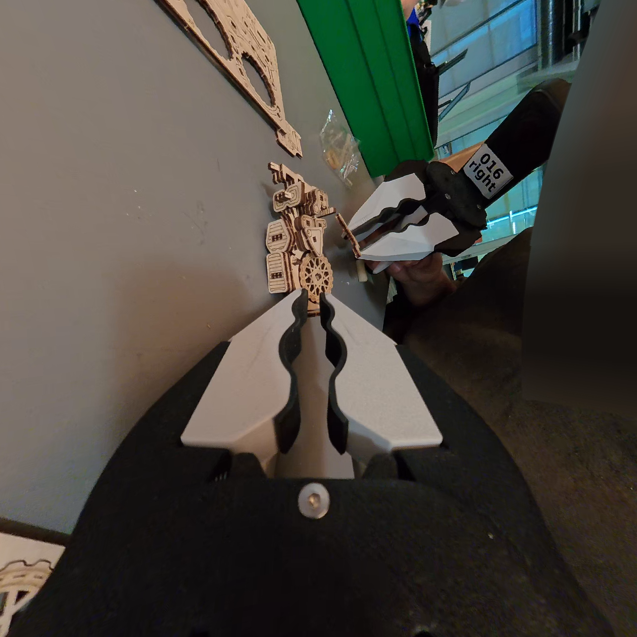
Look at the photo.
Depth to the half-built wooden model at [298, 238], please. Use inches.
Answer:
6.1 in
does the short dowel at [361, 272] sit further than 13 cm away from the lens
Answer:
yep
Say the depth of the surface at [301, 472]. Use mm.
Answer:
154 mm
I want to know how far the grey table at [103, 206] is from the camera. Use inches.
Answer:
3.6 in
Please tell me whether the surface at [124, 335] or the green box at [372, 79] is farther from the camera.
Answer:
the green box at [372, 79]
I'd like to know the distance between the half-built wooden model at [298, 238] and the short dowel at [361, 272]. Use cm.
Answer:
15.8 cm
